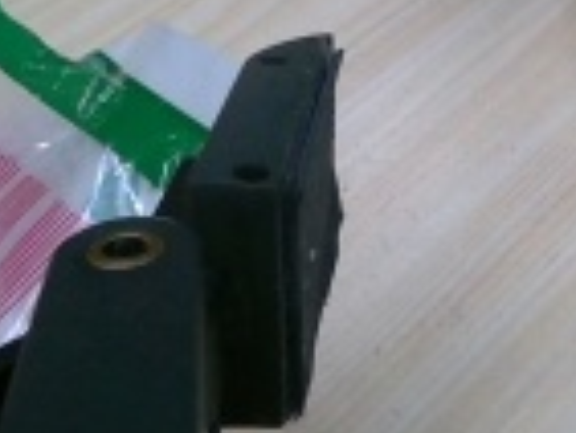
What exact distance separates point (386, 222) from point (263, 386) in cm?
13.4

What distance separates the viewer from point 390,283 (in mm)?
207

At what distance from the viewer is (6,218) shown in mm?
150

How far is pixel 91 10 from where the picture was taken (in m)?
0.264

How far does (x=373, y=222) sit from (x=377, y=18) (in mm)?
70

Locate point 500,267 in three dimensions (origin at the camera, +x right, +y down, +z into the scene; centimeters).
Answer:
(5.0, 1.2, 20.7)

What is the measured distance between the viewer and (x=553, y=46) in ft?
0.801

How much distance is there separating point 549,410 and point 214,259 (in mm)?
129

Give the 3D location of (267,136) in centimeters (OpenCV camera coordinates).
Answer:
(-0.2, -0.8, 8.6)

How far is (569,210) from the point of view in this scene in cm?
21.4

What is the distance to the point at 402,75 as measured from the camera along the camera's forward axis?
24.2 centimetres

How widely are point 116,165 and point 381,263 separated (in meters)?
0.085

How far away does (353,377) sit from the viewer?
196 millimetres

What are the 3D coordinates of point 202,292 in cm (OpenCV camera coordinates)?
(-0.6, 0.6, 7.2)

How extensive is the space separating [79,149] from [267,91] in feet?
0.200

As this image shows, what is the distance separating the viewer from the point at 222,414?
0.088 m

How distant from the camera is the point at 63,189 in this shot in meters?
0.146

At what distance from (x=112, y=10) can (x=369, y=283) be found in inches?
4.60
